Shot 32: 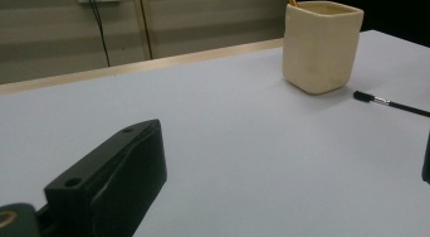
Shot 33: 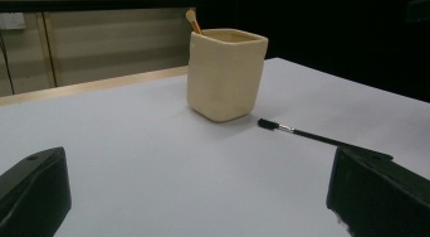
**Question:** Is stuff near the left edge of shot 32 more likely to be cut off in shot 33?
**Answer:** yes

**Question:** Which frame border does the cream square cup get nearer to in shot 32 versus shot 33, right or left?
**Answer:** right

